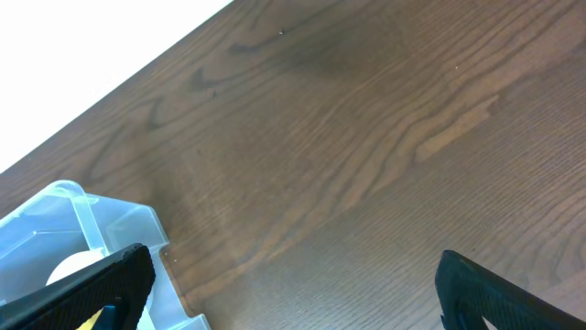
Q1. Sideways distance, fingertips to the container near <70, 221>?
A1. Left by 27.1 cm

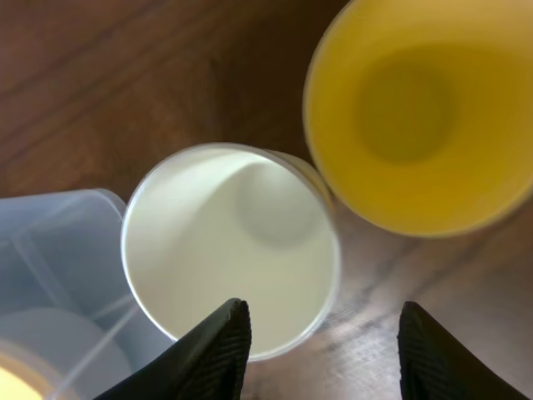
Q2. Sideways distance, fingertips to the cup near <440, 90>?
A2. Right by 5.9 cm

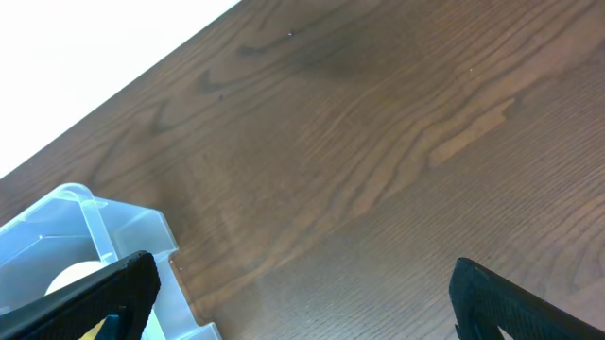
Q3. Sideways distance, fingertips to the container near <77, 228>?
A3. Left by 27.0 cm

